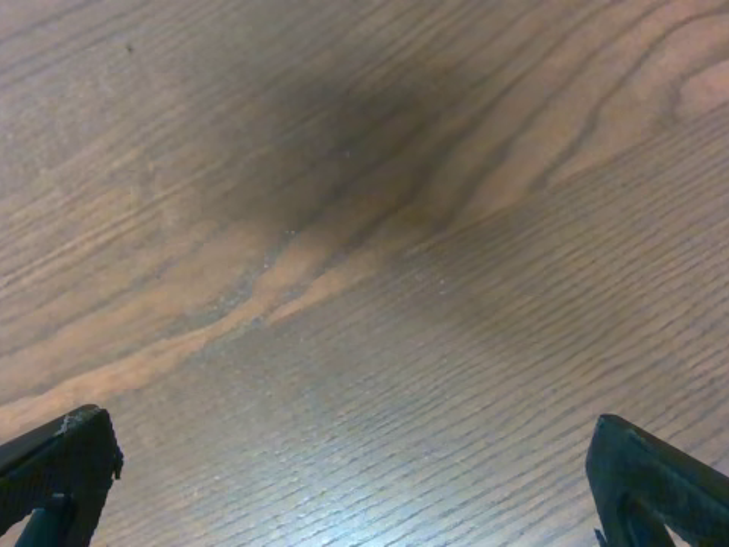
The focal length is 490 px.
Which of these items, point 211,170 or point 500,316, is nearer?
point 500,316

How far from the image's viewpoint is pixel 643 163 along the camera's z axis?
9.28 inches

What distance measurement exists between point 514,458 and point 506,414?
0.019 m

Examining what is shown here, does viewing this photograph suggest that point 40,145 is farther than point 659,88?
Yes

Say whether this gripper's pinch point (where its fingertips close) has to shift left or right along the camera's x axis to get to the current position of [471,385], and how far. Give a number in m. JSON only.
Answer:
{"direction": "right", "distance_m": 0.053}

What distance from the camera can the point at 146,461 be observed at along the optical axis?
235 millimetres

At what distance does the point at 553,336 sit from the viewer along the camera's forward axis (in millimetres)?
228

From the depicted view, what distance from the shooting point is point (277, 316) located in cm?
24.1

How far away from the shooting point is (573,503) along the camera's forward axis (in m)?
0.217

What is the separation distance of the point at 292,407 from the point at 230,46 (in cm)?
19.5

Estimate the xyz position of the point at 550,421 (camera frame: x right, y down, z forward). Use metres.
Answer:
(0.083, 0.066, 0.222)

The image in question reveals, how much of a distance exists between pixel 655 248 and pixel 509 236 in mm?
65

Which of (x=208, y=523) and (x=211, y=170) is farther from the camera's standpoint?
(x=211, y=170)

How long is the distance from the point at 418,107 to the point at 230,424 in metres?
0.183

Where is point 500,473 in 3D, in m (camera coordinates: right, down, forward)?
(0.060, 0.089, 0.221)

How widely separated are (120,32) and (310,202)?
0.154 meters

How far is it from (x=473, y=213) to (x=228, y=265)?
123mm

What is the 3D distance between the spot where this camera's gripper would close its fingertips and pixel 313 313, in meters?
0.147

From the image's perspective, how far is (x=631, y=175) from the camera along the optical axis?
0.235 m

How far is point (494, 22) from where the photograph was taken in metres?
0.254

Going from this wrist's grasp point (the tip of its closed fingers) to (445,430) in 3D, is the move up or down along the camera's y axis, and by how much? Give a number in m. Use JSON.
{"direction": "down", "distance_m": 0.037}

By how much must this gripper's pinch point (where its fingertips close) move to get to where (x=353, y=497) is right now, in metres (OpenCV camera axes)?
(-0.001, 0.068, 0.130)

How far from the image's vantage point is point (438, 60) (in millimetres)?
253

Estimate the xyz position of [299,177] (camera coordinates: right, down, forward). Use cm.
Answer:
(-3.3, -4.9, 25.0)

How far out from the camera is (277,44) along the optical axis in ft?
0.863
